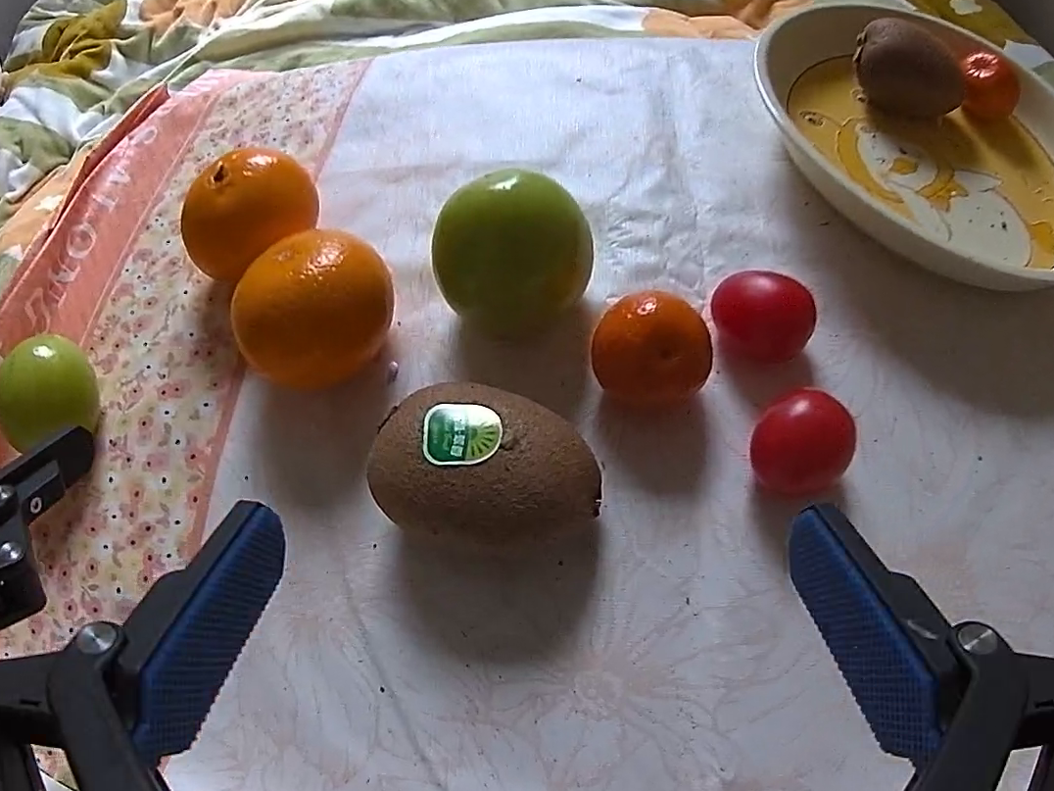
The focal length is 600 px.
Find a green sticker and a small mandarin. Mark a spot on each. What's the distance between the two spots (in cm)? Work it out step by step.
Green sticker: at (460, 434), depth ~ 15.3 cm
Small mandarin: at (651, 346), depth ~ 17.0 cm
Difference in the image plane ~ 5.7 cm
Depth difference = 17.0 - 15.3 = 1.7 cm
Distance = sqrt(difference in the image plane**2 + depth difference**2) = sqrt(5.7**2 + 1.7**2) = 5.9 cm
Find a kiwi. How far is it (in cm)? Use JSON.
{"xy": [905, 66], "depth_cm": 22.1}
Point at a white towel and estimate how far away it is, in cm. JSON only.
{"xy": [629, 695], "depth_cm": 14.4}
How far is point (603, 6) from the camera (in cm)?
64.2
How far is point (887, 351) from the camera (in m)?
0.190
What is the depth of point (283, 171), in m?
0.220
